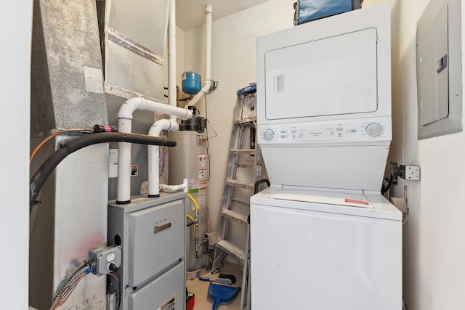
Question: How far is the washer lid at (324, 197) located from the pvc elbow pipe at (156, 155), in metres? Reply in plain English.
Answer: Just about 0.93m.

Question: depth of the pvc elbow pipe at (156, 155)
In metres, please. Reply in plain English.
Answer: Its depth is about 1.36m.

Question: How far is the water heater from me, looking through this camera, in metres? Reply in plain English.
Answer: Somewhere near 2.08m.

